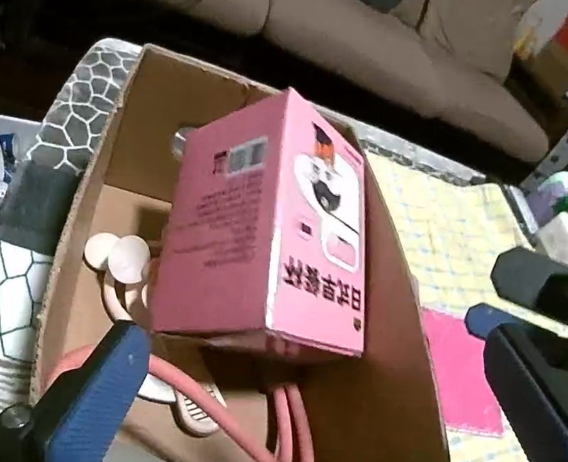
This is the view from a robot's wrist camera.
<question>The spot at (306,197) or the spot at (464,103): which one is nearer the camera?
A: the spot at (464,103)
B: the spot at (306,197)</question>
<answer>B</answer>
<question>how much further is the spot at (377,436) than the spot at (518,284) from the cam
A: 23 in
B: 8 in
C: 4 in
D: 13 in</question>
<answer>C</answer>
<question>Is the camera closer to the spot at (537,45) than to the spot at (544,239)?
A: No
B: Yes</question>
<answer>A</answer>
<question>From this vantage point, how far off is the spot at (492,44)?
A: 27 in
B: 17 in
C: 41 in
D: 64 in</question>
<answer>D</answer>
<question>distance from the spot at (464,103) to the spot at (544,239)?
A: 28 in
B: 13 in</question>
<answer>A</answer>
